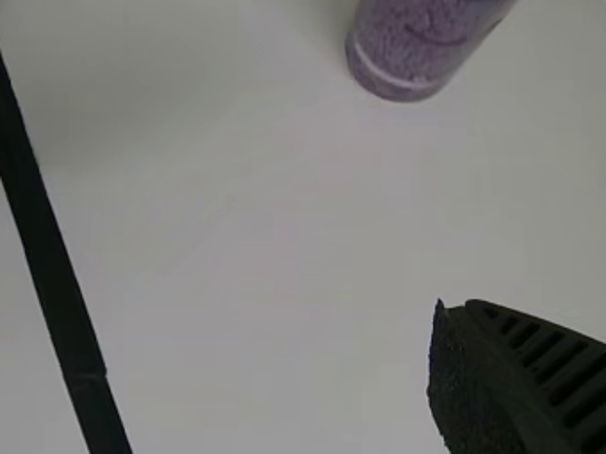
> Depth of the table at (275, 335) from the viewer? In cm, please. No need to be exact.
~32 centimetres.
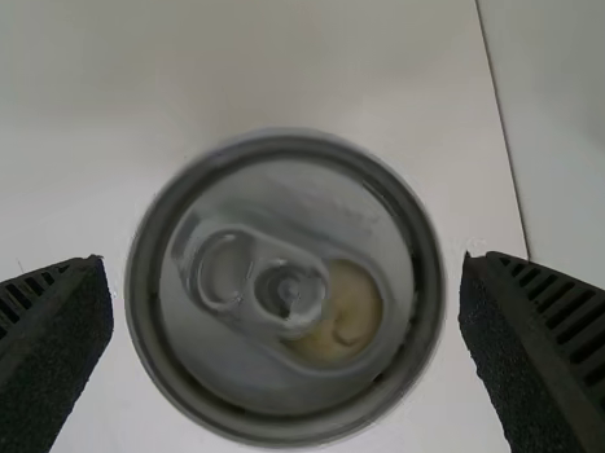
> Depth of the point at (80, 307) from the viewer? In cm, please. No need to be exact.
~10 centimetres.
